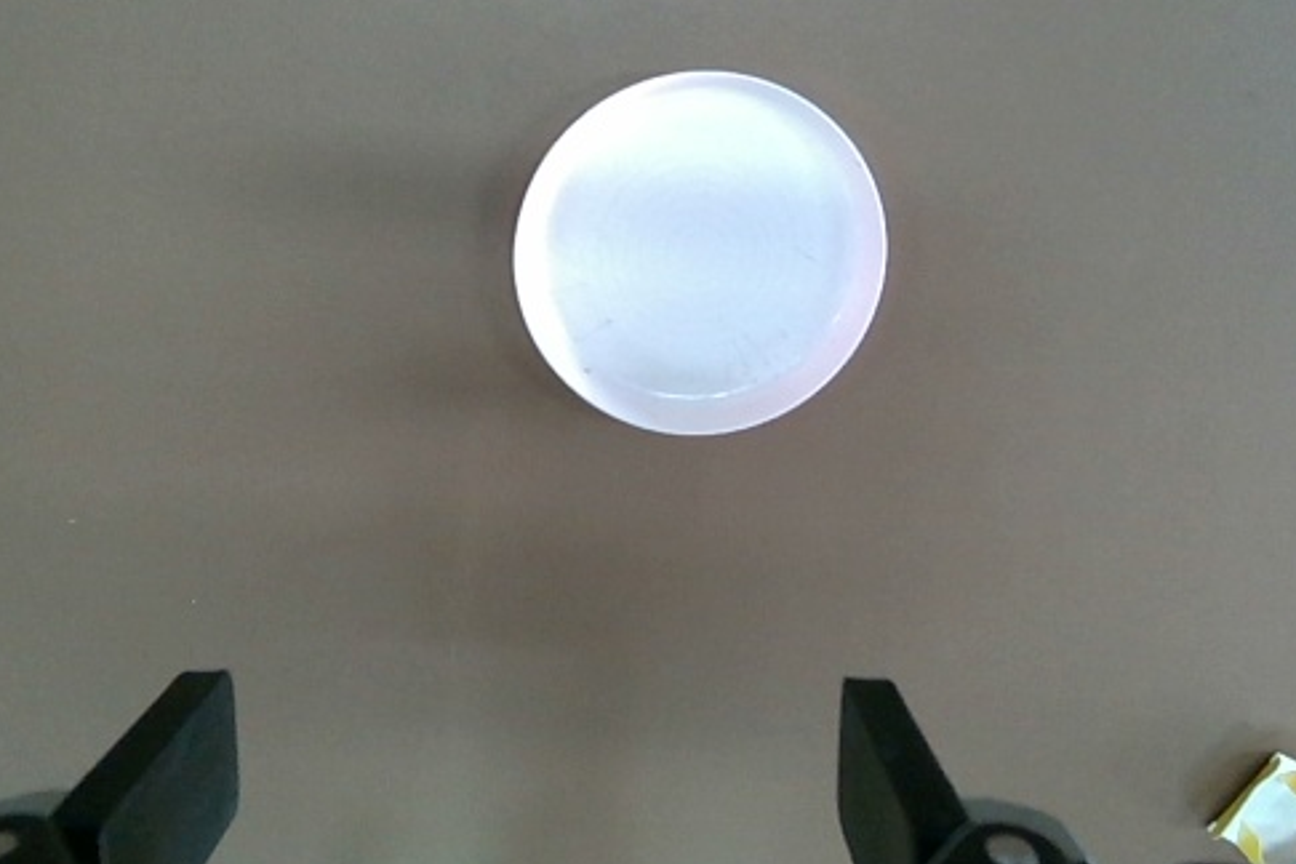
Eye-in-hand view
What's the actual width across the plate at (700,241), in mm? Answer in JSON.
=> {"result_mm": 183}
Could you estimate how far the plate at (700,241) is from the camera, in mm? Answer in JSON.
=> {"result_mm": 518}
